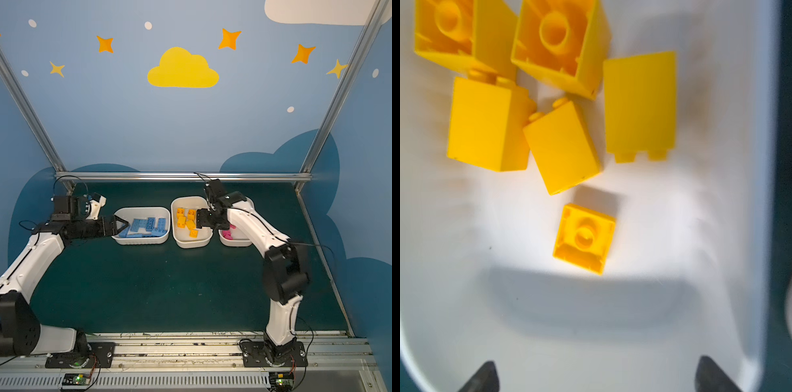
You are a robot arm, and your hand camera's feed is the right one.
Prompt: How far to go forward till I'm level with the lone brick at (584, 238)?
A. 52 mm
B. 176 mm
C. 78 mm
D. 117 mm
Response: C

